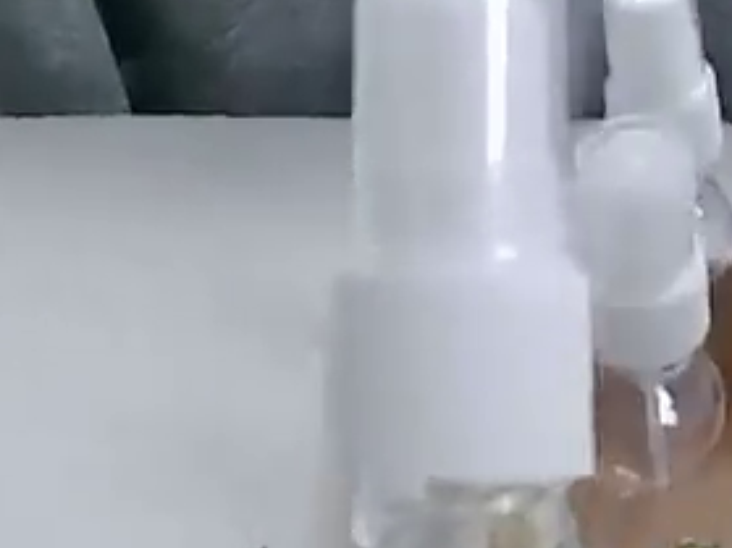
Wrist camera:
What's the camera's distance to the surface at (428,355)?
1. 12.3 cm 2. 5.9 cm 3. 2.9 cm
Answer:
1
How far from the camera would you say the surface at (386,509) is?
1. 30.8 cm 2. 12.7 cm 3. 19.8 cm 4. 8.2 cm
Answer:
2
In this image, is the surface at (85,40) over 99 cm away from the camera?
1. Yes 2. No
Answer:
2
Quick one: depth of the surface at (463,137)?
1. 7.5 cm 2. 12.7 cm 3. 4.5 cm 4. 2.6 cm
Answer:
2
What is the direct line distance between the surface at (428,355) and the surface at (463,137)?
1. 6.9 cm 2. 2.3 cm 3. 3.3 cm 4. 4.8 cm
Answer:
2
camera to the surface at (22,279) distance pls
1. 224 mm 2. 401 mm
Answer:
2
